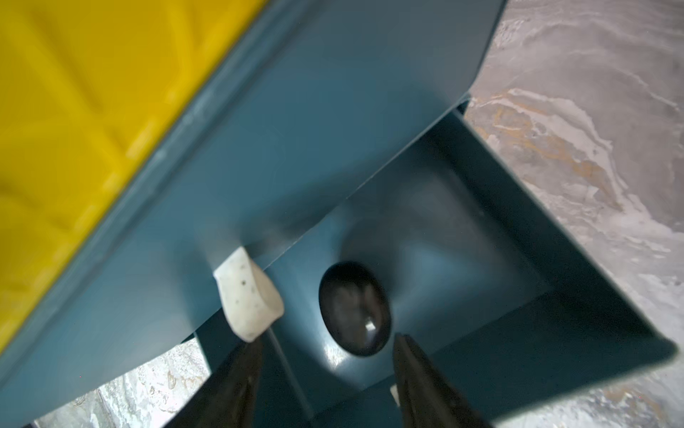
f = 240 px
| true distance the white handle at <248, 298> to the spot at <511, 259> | 14.8 cm |
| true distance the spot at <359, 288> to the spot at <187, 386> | 22.0 cm |
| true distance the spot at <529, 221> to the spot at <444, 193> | 5.4 cm |
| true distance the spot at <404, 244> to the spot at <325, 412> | 13.1 cm |
